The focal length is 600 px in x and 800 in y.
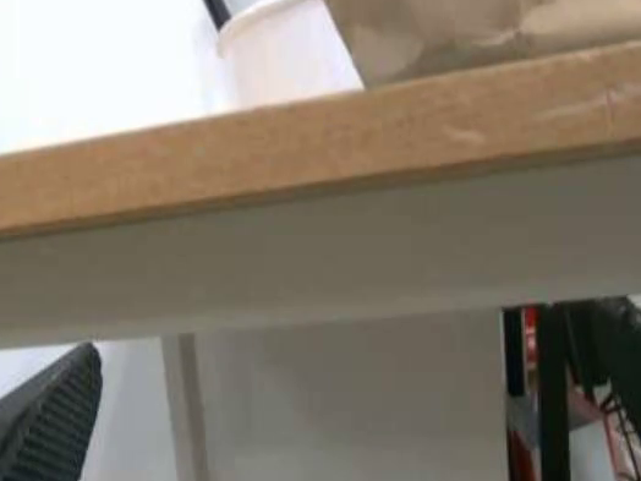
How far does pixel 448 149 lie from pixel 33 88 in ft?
2.965

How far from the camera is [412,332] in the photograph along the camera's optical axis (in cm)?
83.5

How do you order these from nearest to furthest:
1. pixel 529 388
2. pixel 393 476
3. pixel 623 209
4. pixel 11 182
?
pixel 11 182 → pixel 623 209 → pixel 393 476 → pixel 529 388

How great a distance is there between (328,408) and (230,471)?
17.2cm

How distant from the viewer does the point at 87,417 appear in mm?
109

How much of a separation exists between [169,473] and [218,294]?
701 mm

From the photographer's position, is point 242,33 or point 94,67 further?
point 94,67

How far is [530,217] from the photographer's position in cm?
25.9

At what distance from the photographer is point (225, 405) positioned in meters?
0.889

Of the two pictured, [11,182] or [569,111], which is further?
[11,182]

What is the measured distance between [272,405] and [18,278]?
23.50 inches

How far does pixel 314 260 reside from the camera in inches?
10.97

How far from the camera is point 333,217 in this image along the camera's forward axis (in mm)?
275

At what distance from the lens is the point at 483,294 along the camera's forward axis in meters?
0.263

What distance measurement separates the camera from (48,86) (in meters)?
0.925

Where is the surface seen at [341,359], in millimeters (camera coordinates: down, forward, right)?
(130, 859, 30)

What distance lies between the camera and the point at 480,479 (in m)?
0.835

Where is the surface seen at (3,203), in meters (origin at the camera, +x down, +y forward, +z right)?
(-0.010, 0.221, -0.121)

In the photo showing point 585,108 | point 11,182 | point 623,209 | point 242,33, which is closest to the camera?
point 585,108

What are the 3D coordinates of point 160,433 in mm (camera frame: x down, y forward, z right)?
(229, 915, -252)

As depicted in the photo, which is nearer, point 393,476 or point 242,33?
point 242,33

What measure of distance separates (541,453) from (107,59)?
815 mm

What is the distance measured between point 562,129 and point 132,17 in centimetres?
82.8
